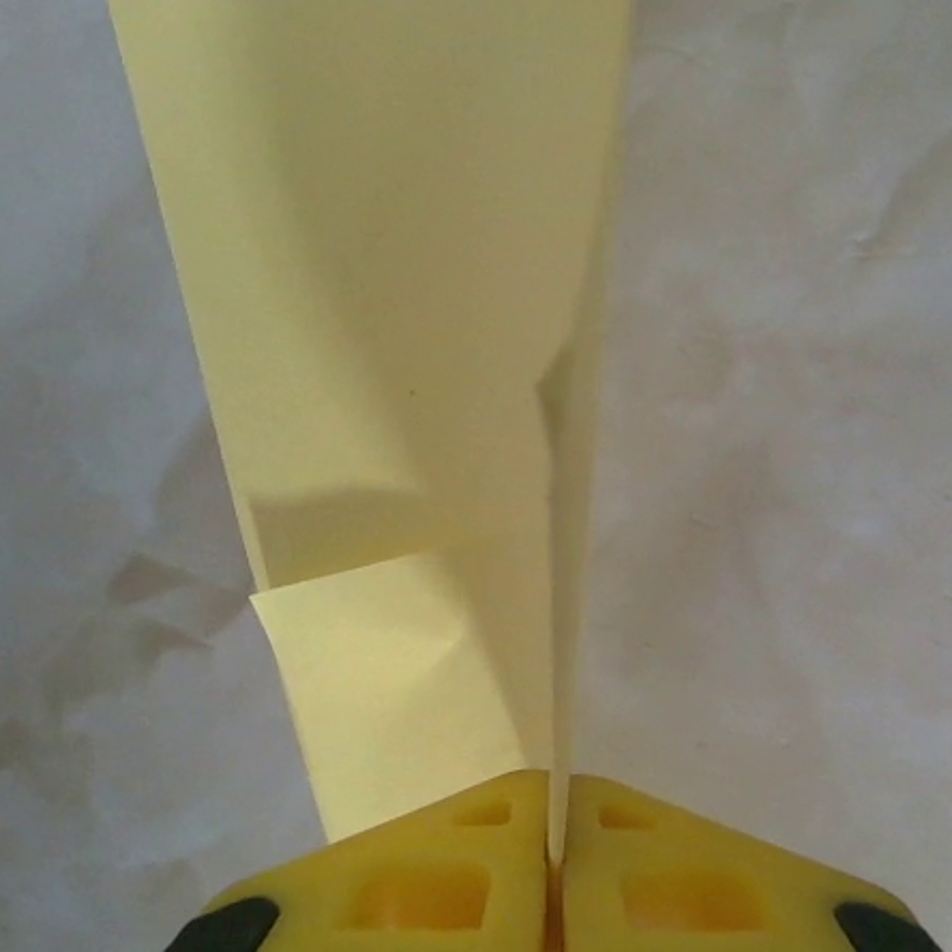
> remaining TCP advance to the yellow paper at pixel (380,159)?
About 0.073 m
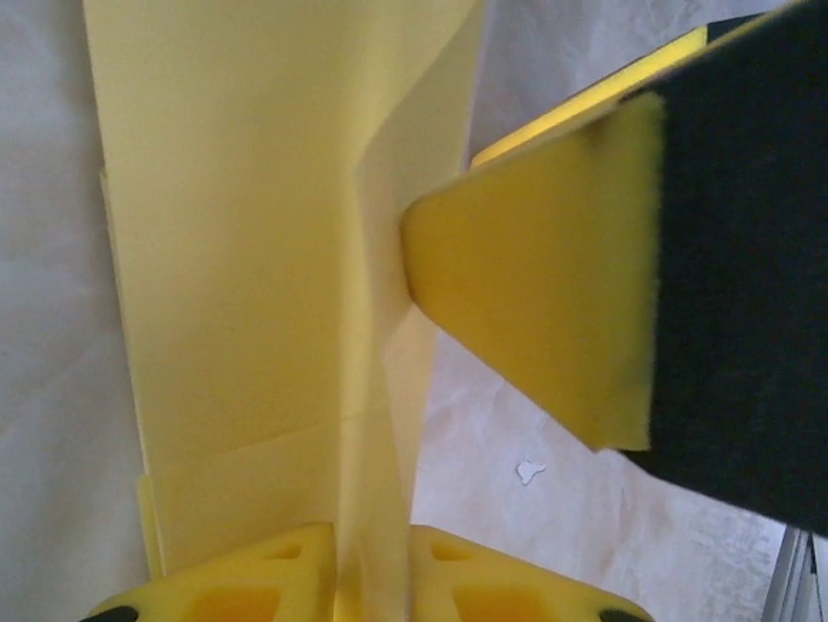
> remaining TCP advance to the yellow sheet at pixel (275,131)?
About 0.038 m
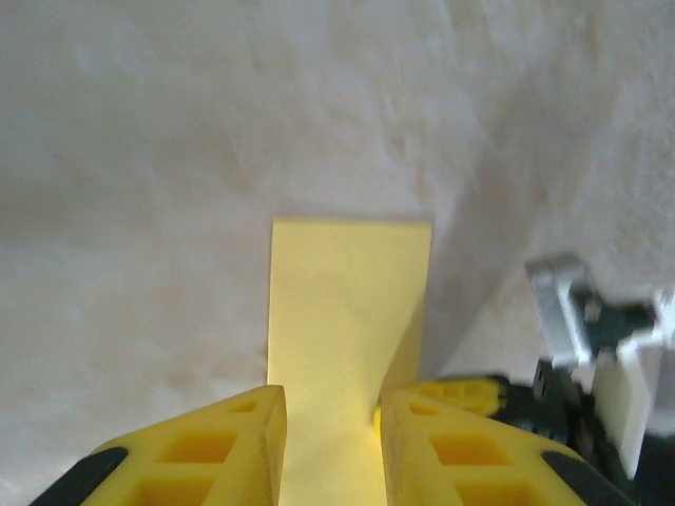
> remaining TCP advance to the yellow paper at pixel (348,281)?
About 0.102 m
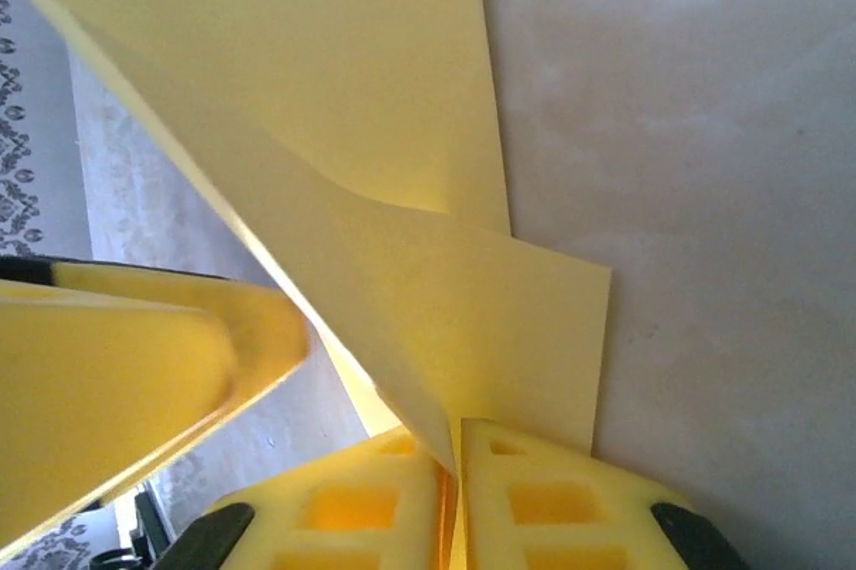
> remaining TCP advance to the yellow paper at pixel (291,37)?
About 0.014 m
